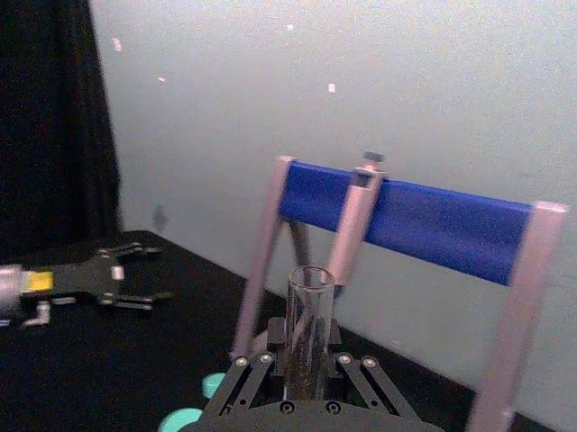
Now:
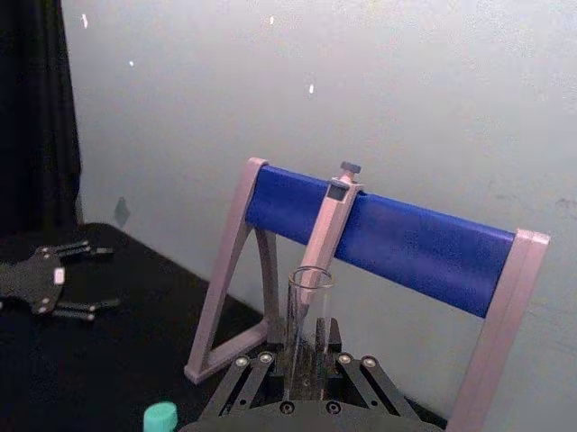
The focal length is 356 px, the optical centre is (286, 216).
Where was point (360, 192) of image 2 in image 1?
[383, 179]
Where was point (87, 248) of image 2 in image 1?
[139, 248]
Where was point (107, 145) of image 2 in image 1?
[143, 155]
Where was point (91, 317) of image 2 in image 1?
[148, 307]
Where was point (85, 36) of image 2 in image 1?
[119, 58]
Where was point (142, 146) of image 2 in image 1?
[176, 154]
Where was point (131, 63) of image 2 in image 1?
[161, 79]
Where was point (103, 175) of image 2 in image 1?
[141, 184]
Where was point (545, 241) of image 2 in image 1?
[565, 211]
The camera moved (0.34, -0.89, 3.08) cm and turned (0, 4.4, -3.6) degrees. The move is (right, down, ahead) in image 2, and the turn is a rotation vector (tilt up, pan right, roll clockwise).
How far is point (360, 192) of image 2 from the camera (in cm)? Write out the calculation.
In image 1: (383, 179)
Lens distortion: small
Corrected for the turn = (383, 179) rotated by (0, -4.4, 3.6) degrees = (356, 185)
Shift in y = 185 - 192 = -7 px, too small to triangulate
Depth ≈ 34.4 cm
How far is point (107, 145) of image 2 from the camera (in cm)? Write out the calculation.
In image 1: (143, 155)
Lens distortion: small
Corrected for the turn = (143, 155) rotated by (0, -4.4, 3.6) degrees = (115, 143)
Shift in x = 115 - 107 = 8 px, too small to triangulate
Depth ≈ 82.3 cm
